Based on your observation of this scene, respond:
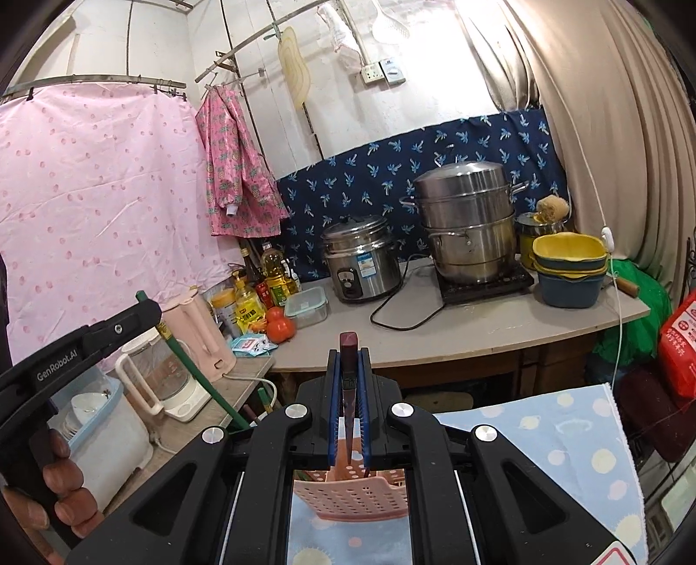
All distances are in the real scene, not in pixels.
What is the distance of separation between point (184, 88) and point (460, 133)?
52.94 inches

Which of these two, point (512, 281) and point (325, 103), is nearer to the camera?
point (512, 281)

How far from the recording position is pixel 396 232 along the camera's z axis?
3.584 ft

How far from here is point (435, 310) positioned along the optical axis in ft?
2.43

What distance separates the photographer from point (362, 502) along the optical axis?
268mm

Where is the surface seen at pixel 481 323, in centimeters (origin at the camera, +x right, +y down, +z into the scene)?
(32.8, 7.7, 61.5)

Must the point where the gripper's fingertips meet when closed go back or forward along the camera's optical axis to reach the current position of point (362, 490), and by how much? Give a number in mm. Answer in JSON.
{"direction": "forward", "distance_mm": 121}

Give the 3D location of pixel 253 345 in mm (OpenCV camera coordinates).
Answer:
(-299, 164, 787)

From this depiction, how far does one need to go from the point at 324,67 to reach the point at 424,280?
1.05 metres

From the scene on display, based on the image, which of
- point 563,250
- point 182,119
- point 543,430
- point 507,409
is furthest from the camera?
point 182,119

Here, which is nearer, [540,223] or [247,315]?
[540,223]

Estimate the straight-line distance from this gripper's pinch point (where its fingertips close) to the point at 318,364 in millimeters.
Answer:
568

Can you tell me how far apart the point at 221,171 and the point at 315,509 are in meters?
1.10

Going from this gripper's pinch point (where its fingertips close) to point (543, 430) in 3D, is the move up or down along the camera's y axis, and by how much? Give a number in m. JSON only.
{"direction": "down", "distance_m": 0.193}

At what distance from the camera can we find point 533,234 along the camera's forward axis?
71.0 cm

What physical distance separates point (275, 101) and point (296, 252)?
77.2cm

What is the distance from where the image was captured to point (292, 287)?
106.2 cm

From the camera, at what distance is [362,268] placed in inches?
33.71

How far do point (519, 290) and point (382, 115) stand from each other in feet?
2.88

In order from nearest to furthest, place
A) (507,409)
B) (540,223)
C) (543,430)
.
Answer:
(543,430) < (507,409) < (540,223)

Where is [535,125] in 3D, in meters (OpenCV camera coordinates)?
(0.700, -0.628, 0.687)

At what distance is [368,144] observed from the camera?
0.93 meters

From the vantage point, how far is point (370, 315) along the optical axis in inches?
32.10

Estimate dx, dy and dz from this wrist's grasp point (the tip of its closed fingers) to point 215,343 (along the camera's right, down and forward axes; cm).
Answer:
(-34.4, 9.4, 49.0)

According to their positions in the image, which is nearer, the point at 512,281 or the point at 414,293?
the point at 512,281

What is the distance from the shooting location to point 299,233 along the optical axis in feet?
3.94

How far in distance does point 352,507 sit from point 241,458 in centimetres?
32.8
